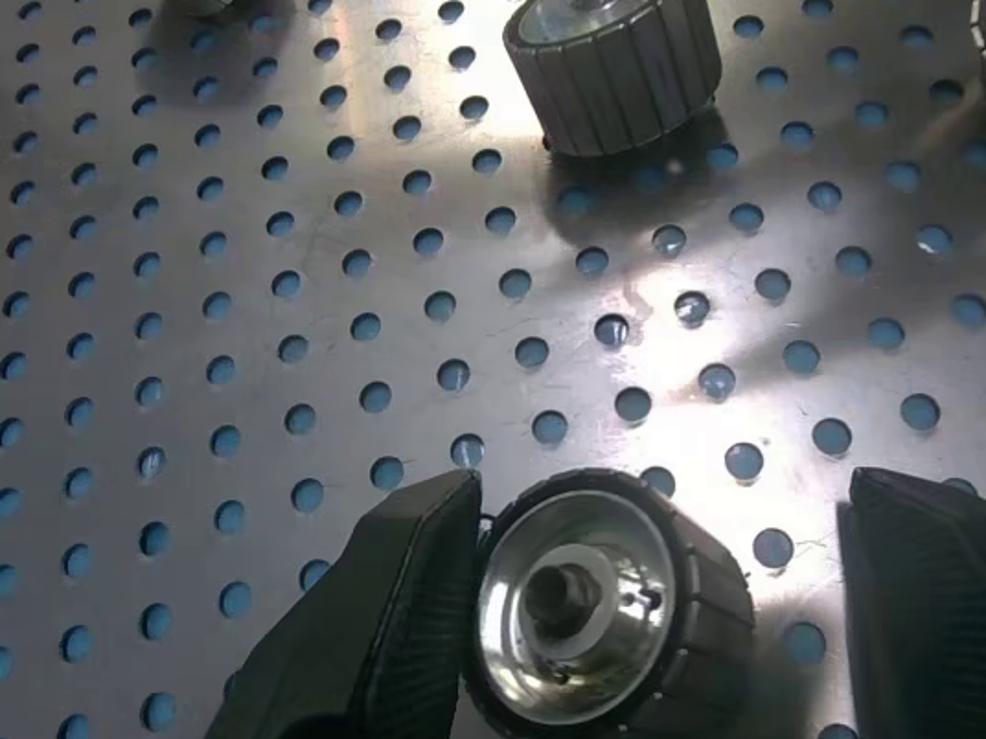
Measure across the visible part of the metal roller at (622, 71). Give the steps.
Real size ≈ 3.6 cm
Endpoints: (517, 71), (720, 71)
Size in the image = 720 - 517 = 203 px
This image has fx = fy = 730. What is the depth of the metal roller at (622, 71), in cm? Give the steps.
Distance = focal length * real size / size in the image = 730 * 3.6 / 203 = 12.9 cm
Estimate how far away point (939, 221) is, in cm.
12.5
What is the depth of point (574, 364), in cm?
12.9
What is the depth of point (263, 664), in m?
0.065
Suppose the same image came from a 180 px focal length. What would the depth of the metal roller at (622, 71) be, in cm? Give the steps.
Distance = focal length * real size / size in the image = 180 * 3.6 / 203 = 3.2 cm
